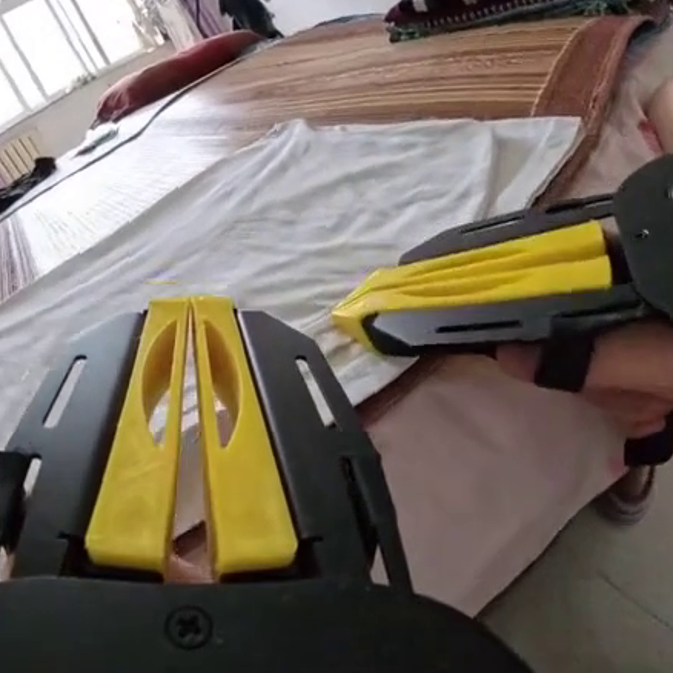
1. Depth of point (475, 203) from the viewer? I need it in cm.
Approximately 32.8cm.
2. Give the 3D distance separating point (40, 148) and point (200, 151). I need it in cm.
Around 413.3cm, point to point.
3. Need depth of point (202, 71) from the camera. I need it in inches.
61.3in from the camera.
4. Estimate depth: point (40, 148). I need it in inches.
The depth is 134.8in.
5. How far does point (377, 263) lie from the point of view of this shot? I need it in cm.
32.2cm from the camera.
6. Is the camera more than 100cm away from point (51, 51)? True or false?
True
